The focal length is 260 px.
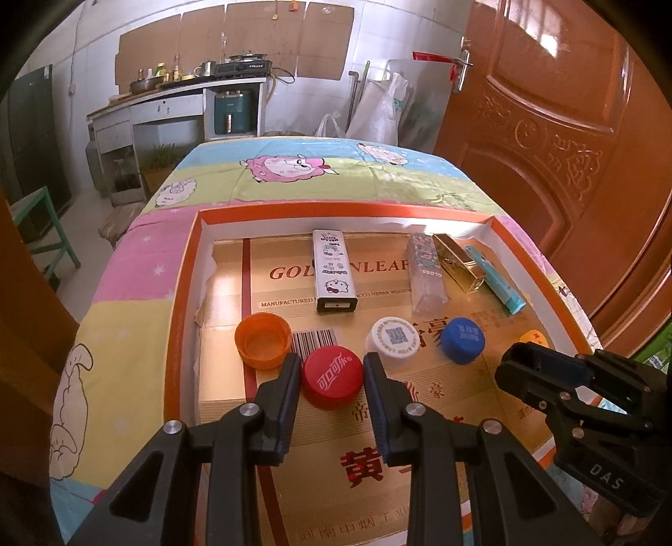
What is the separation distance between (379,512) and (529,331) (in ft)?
0.56

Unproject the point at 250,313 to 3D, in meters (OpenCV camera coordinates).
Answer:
(-0.051, 0.012, 0.152)

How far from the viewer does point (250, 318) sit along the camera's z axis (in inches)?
5.18

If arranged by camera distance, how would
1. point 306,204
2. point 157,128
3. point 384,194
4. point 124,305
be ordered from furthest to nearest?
point 157,128 > point 384,194 > point 306,204 > point 124,305

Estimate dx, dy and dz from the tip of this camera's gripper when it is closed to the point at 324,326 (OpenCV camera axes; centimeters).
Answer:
(-0.5, -1.6, 2.2)

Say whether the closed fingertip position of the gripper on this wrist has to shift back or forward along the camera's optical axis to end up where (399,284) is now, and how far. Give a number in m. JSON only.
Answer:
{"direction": "forward", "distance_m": 0.058}

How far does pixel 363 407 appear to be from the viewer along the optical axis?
0.405ft

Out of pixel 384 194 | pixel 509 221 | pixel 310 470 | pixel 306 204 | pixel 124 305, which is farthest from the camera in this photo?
pixel 509 221

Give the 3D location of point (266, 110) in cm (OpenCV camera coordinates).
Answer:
(-46.5, -127.5, 141.5)

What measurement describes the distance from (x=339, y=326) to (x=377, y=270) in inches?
2.52

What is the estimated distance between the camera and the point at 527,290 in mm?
207

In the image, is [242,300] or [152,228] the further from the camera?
[152,228]

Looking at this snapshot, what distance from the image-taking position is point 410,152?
468 mm

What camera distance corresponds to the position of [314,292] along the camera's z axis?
170 millimetres

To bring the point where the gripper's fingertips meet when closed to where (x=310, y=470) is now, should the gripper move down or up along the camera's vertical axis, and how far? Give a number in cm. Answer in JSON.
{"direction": "down", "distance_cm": 4.9}

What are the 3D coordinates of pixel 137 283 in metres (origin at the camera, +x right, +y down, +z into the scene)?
(-0.150, -0.008, 0.156)

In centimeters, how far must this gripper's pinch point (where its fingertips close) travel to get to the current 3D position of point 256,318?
4.6

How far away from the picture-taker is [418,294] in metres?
0.16

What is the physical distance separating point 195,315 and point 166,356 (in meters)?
0.05

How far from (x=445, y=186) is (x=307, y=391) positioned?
1.259 ft

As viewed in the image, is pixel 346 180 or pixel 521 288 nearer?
pixel 521 288

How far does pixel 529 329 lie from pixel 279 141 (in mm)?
468

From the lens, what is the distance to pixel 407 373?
0.455ft

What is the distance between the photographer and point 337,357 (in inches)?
4.67

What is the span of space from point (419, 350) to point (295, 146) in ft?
1.27

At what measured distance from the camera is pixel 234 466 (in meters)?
0.05

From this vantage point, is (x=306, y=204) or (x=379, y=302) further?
(x=306, y=204)
